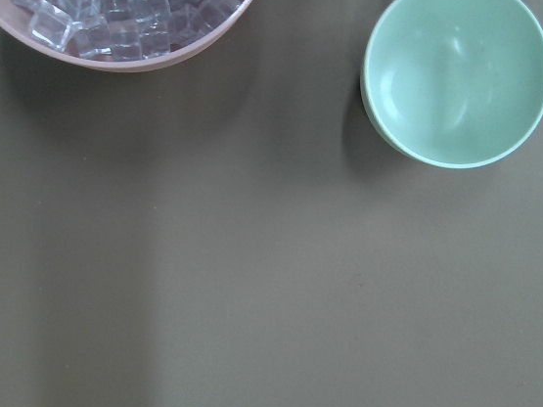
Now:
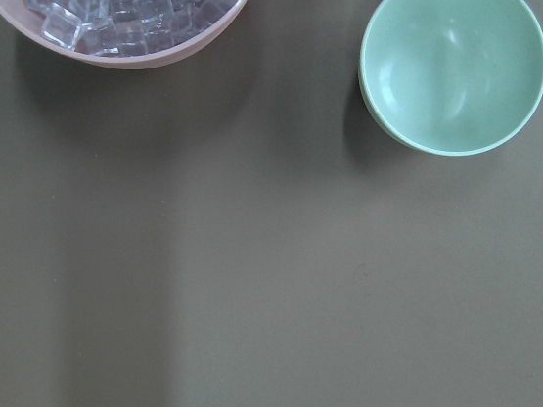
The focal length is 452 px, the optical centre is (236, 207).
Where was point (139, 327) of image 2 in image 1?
[129, 338]
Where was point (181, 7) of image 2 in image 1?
[179, 7]
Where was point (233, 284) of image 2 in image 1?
[227, 294]
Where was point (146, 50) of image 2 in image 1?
[140, 51]
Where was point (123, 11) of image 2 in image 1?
[117, 9]
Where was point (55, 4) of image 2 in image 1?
[43, 0]
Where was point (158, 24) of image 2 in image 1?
[154, 25]
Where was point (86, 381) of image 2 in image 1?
[73, 393]
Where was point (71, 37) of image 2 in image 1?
[61, 36]
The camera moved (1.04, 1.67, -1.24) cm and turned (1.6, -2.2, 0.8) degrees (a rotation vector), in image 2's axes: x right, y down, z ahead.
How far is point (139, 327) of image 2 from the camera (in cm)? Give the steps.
Same point in image 1: (129, 338)
Lens distortion: small
Corrected for the turn = (129, 338) rotated by (-1.6, 2.2, -0.8) degrees = (148, 352)
Parallax in y = 352 − 327 = 25 px
Pixels from centre = 352 − 207 = 145 px
Depth = (focal length × move down − pixels from centre × move ahead) ÷ parallax = (452 × 1.67 − 145 × (-1.24)) ÷ 25 = (754.84 − (-179.8)) ÷ 25 = 934.64 ÷ 25 = 37.4 cm
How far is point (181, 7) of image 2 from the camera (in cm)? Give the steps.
Same point in image 1: (179, 7)
Lens distortion: small
Corrected for the turn = (179, 7) rotated by (-1.6, 2.2, -0.8) degrees = (194, 23)
Parallax in y = 23 − 7 = 16 px
Pixels from centre = 23 − 207 = -184 px
Depth = (focal length × move down − pixels from centre × move ahead) ÷ parallax = (452 × 1.67 − (-184) × (-1.24)) ÷ 16 = (754.84 − 228.16) ÷ 16 = 526.68 ÷ 16 = 32.9 cm
